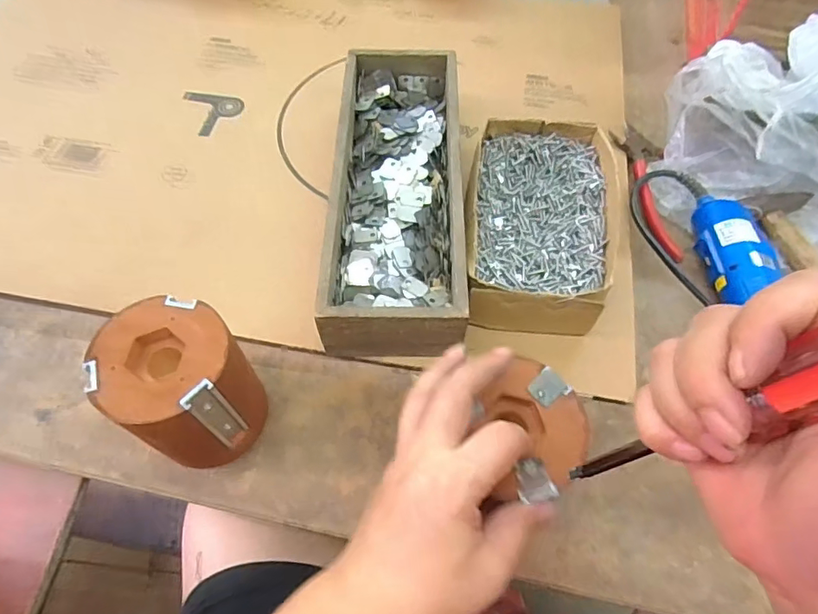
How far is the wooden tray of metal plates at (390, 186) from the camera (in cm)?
42.4
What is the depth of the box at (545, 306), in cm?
41.2
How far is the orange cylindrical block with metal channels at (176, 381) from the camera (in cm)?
32.7
